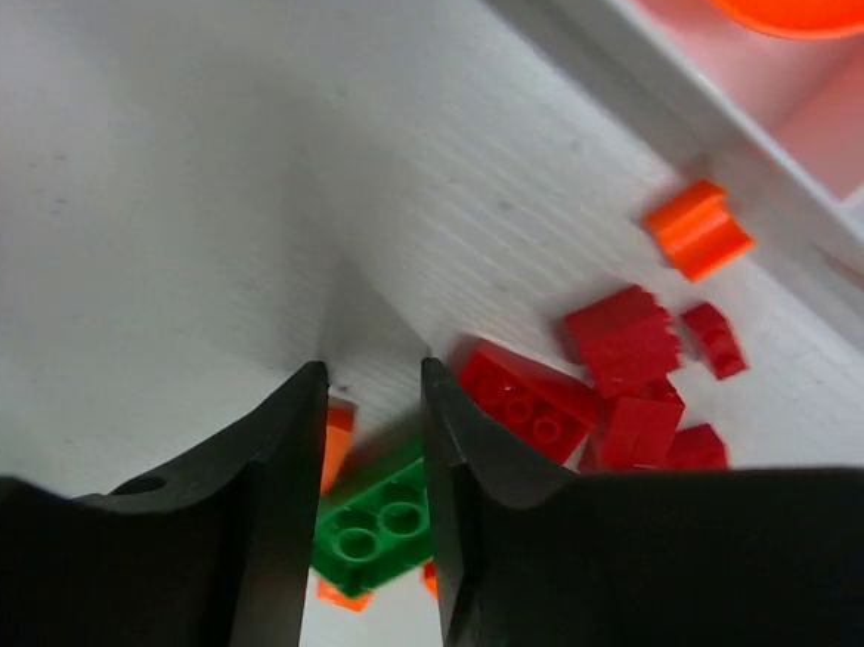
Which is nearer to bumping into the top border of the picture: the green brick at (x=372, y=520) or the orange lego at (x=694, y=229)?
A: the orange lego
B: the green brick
A
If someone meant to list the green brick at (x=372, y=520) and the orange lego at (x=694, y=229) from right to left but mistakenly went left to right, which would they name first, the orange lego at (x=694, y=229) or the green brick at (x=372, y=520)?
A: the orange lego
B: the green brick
B
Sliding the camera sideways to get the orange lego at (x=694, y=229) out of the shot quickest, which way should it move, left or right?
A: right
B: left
B
